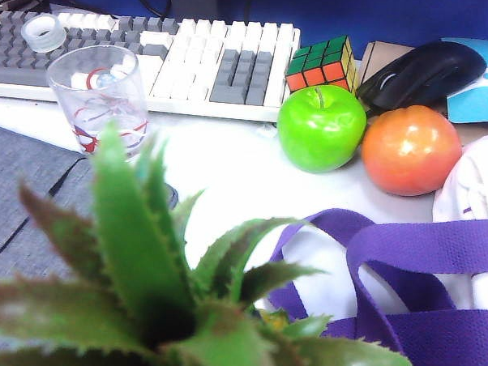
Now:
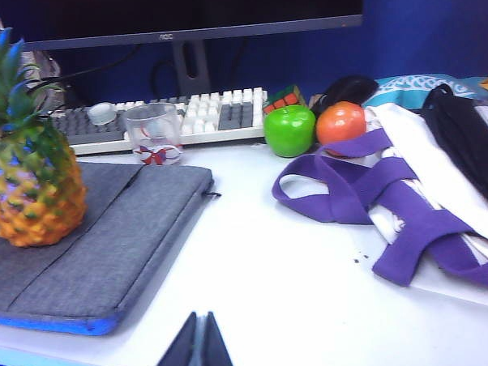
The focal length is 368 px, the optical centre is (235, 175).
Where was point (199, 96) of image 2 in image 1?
[195, 24]
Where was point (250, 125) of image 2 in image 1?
[260, 103]
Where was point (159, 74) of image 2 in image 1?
out of view
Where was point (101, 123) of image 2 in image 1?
[42, 50]
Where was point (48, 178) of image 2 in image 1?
out of view
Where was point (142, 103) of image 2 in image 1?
[106, 22]
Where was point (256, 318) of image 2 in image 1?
out of view
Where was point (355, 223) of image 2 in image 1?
out of view
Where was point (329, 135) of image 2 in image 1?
[383, 167]
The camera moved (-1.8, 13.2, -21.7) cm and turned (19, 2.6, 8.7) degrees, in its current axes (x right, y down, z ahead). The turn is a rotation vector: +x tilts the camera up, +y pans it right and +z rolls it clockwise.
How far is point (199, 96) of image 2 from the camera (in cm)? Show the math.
In image 1: (195, 24)
Lens distortion: small
With the camera's turn undone = (195, 24) rotated by (-19, -2.6, -8.7) degrees = (169, 161)
Shift in y = 161 - 96 = 65 px
Pixels from centre = 161 - 175 = -14 px
Depth = (focal length * move down - pixels from centre * move ahead) / shift = (368 * 13.2 - (-14) * (-21.7)) / 65 = (4857.6 - 303.8) / 65 = 4553.8 / 65 = 70.1 cm
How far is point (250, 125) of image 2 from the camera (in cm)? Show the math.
In image 1: (260, 103)
Lens distortion: small
With the camera's turn undone = (260, 103) rotated by (-19, -2.6, -8.7) degrees = (241, 224)
Shift in y = 224 - 125 = 99 px
Pixels from centre = 224 - 175 = 49 px
Depth = (focal length * move down - pixels from centre * move ahead) / shift = (368 * 13.2 - 49 * (-21.7)) / 99 = (4857.6 - (-1063.3)) / 99 = 5920.9 / 99 = 59.8 cm
